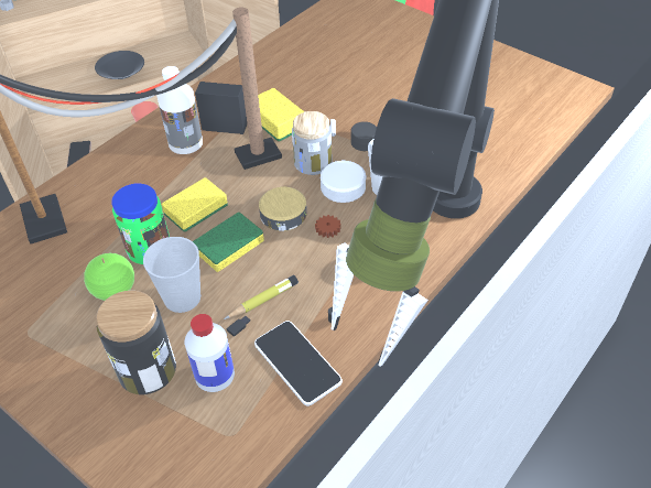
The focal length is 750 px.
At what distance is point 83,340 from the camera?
1.19 meters

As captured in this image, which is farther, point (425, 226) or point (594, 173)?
point (594, 173)

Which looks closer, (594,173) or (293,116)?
(594,173)

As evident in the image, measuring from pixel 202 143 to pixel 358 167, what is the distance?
13.06 inches

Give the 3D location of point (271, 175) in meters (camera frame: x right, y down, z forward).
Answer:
(-0.103, -0.131, 1.434)

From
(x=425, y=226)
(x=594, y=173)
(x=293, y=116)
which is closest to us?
(x=425, y=226)

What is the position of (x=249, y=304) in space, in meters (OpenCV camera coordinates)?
(-0.123, 0.098, 1.210)

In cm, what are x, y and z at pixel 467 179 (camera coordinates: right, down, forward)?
(24.9, -11.4, 130.2)

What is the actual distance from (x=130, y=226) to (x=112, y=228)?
0.15m

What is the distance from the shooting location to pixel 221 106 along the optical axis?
1471 millimetres

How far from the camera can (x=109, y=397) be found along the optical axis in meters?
1.12

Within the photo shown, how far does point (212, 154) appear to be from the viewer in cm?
147.8

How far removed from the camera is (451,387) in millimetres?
772

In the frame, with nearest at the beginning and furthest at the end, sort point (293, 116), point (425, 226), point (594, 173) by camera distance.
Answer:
point (425, 226) → point (594, 173) → point (293, 116)

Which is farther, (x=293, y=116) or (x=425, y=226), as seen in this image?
(x=293, y=116)

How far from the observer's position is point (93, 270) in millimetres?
1198

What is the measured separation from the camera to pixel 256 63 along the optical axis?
1.68 m

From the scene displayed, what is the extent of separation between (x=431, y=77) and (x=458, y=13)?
0.11m

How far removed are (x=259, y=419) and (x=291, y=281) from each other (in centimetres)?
24.8

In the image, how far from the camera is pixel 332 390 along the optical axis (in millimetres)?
1114

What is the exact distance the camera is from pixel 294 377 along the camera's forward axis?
1125 millimetres

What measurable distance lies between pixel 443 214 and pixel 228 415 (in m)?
0.53

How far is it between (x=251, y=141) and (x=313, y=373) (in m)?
0.51
